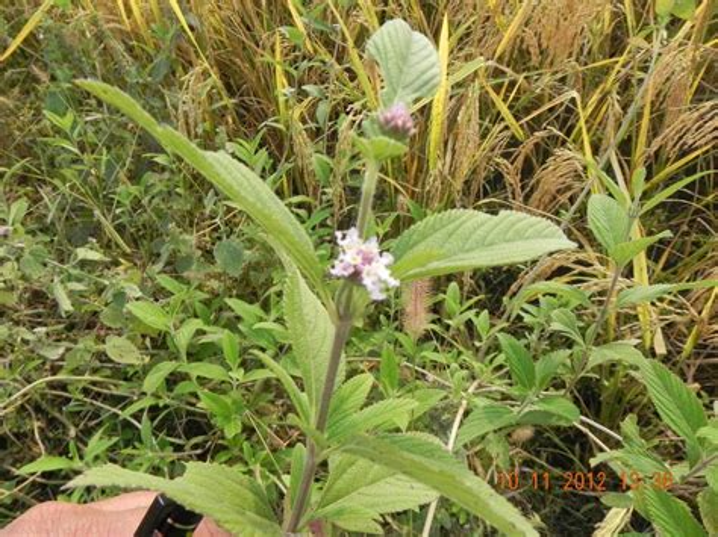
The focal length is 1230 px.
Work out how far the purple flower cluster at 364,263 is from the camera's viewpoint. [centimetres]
33.3

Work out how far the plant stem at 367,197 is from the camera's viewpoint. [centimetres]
33.9

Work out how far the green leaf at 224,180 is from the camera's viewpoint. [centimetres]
33.3

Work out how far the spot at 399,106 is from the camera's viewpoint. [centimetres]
33.7

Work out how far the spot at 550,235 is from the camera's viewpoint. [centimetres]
36.2

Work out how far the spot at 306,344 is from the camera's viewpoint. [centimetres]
40.2

